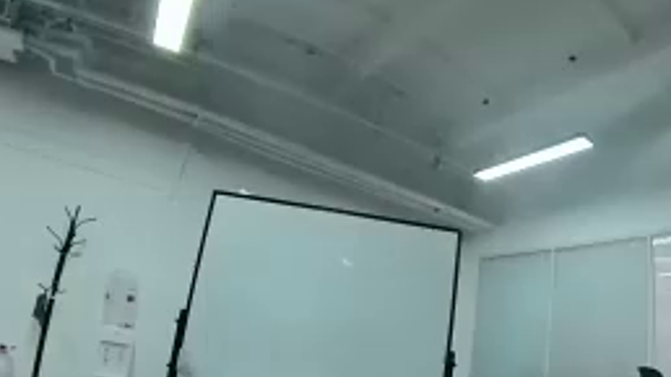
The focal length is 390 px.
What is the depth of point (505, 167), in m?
3.462
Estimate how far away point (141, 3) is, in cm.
307.4
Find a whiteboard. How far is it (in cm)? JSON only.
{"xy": [321, 310], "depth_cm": 169.7}
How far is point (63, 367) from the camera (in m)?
2.695
